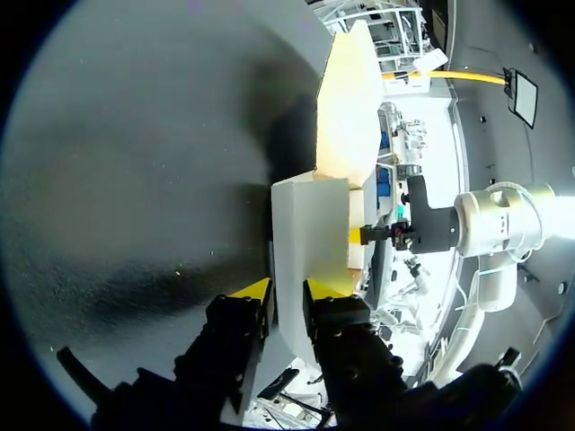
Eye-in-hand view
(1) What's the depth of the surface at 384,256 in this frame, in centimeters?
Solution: about 123.2 cm
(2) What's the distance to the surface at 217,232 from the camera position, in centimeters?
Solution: about 11.4 cm
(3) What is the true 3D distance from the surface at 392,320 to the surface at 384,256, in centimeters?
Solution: about 82.8 cm
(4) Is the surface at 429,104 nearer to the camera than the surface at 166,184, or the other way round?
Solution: the surface at 166,184
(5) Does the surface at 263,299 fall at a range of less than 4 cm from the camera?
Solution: no
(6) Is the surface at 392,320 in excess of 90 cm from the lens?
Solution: yes
